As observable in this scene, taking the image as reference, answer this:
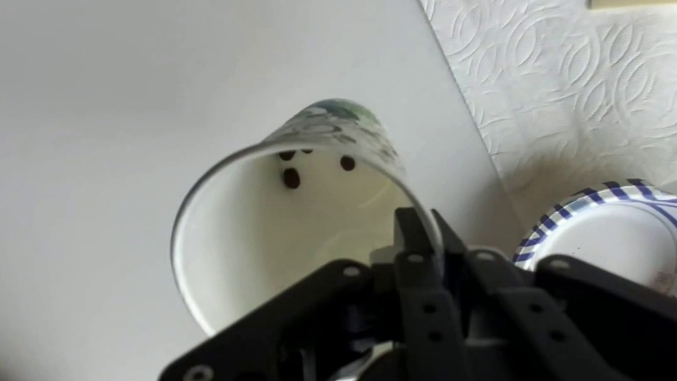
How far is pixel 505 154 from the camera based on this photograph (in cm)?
31.7

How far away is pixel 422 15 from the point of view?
0.297 meters

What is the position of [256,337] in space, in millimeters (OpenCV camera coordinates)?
(-17, 30, 95)

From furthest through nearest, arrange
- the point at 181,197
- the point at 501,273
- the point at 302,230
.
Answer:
the point at 181,197 → the point at 302,230 → the point at 501,273

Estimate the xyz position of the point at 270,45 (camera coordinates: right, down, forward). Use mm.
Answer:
(-47, -100, 316)

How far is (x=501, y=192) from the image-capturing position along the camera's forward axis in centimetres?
32.6

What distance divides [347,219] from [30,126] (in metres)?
0.288

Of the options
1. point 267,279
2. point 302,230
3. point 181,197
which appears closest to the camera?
point 267,279

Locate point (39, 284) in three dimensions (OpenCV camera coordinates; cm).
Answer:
(-26.5, 8.4, 41.0)

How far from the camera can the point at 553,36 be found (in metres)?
0.289

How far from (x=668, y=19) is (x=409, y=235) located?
9.88 inches

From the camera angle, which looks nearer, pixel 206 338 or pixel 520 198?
pixel 520 198

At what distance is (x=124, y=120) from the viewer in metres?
0.348

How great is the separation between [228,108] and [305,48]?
0.237 ft

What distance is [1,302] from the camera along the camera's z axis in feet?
1.388

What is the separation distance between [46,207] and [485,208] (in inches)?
13.88

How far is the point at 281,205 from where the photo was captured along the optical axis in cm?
21.6

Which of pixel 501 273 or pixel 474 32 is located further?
pixel 474 32

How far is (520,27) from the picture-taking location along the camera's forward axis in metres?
0.291

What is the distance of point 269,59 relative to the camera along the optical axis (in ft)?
1.047

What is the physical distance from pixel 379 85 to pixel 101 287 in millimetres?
295

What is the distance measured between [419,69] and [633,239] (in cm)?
19.3

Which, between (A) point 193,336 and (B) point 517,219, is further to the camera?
(A) point 193,336
